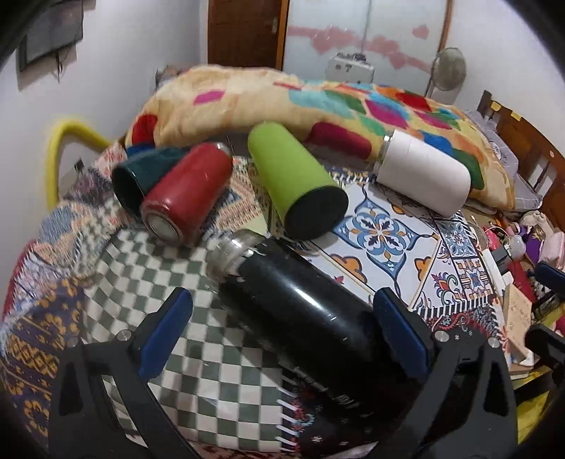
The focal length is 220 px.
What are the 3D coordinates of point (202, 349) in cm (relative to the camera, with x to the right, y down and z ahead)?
(-6.1, 9.2, 13.7)

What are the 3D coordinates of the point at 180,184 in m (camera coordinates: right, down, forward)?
(-0.093, -0.039, 0.180)

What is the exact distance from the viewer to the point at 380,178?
0.272 metres

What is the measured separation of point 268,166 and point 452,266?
0.828ft

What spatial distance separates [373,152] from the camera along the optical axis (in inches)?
19.62

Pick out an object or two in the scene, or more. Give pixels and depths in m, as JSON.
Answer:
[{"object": "colourful rolled blanket", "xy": [318, 102], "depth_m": 0.495}, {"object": "black flask", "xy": [300, 300], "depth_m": 0.110}, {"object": "checked cloth", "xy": [212, 371], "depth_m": 0.127}, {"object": "white flask", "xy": [424, 177], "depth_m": 0.230}, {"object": "dark teal cup", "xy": [141, 180], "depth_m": 0.181}, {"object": "green cup", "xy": [293, 180], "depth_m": 0.189}]

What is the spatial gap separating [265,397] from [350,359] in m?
0.074

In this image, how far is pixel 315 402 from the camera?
0.379 ft

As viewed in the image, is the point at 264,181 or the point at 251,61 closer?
the point at 264,181

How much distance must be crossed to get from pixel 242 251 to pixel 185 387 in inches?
4.47

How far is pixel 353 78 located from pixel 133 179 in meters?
1.721

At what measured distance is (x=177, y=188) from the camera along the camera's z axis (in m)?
0.177

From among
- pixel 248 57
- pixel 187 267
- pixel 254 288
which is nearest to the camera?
pixel 254 288

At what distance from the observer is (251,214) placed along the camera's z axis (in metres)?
0.237

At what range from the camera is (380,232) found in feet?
0.764

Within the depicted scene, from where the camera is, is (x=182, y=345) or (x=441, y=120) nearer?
(x=182, y=345)

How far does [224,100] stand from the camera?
1.530 ft

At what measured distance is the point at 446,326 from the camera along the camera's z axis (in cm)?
15.4
